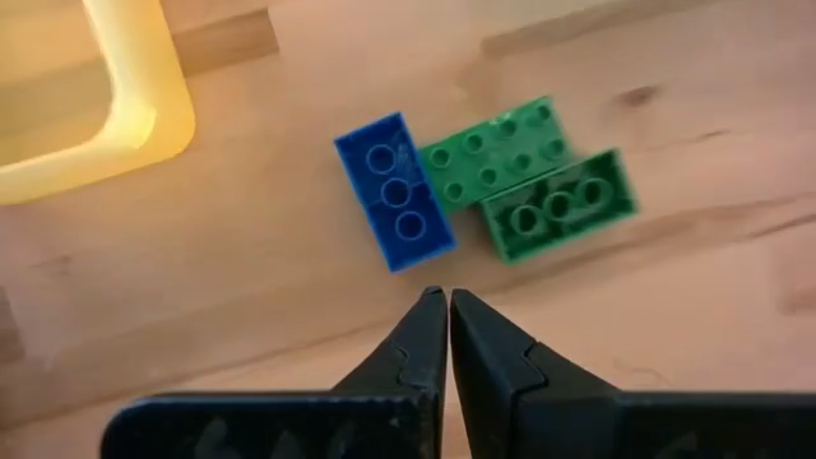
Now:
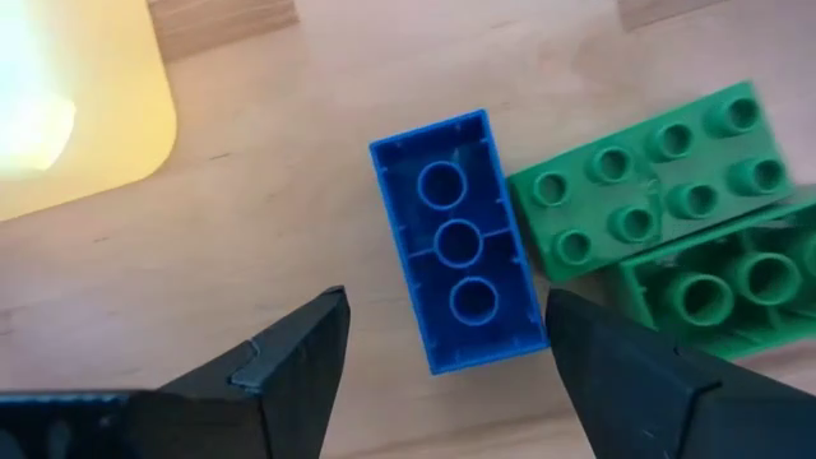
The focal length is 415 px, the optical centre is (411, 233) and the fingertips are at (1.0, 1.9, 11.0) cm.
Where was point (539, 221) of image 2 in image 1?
[434, 177]
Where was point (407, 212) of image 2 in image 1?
[362, 178]
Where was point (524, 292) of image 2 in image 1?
[439, 217]
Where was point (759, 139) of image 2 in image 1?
[551, 127]
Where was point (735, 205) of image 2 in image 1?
[540, 165]
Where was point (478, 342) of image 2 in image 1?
[416, 249]
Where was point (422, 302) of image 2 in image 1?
[380, 232]
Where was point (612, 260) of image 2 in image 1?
[476, 199]
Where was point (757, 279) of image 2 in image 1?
[557, 207]
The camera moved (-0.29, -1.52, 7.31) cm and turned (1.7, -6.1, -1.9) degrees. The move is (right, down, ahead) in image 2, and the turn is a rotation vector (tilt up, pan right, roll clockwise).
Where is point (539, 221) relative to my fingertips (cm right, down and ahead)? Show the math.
Match in image 1: (434, 177)
Lens distortion: small
With the camera's turn undone = (434, 177) rotated by (-1.7, 6.1, 1.9) degrees = (480, 190)
Parallax in x = 480 − 539 = -59 px
Pixels from centre = 480 − 411 = 69 px
Depth = (focal length × move right − pixels from centre × move ahead) ÷ parallax = (415 × (-0.29) − 69 × 7.31) ÷ (-59) = (-120.35 − 504.39) ÷ (-59) = -624.74 ÷ (-59) = 10.6 cm
Right of the camera = (x − centre x) × depth ÷ focal length = (539 − 411) × 10.6 ÷ 415 = 3.3 cm
Down from the camera = (y − centre y) × depth ÷ focal length = (221 − 233) × 10.6 ÷ 415 = -0.3 cm
From the fingertips = (right, down, depth) − fingertips = (3.3, -0.3, 10.6) − (1.0, 1.9, 11.0) = (2.3, -2.2, -0.4) cm
Would closing now pinch that exact spot? no
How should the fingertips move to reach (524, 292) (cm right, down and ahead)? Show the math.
Match in image 1: (439, 217)
Lens distortion: small
With the camera's turn undone = (439, 217) rotated by (-1.7, 6.1, 1.9) degrees = (484, 231)
Parallax in y = 231 − 292 = -61 px
Pixels from centre = 231 − 233 = -2 px
Depth = (focal length × move down − pixels from centre × move ahead) ÷ parallax = (415 × (-1.52) − (-2) × 7.31) ÷ (-61) = (-630.8 − (-14.62)) ÷ (-61) = -616.18 ÷ (-61) = 10.1 cm
Right of the camera = (x − centre x) × depth ÷ focal length = (524 − 411) × 10.1 ÷ 415 = 2.8 cm
Down from the camera = (y − centre y) × depth ÷ focal length = (292 − 233) × 10.1 ÷ 415 = 1.4 cm
From the fingertips = (right, down, depth) − fingertips = (2.8, 1.4, 10.1) − (1.0, 1.9, 11.0) = (1.8, -0.5, -0.9) cm
Would closing now pinch that exact spot? yes
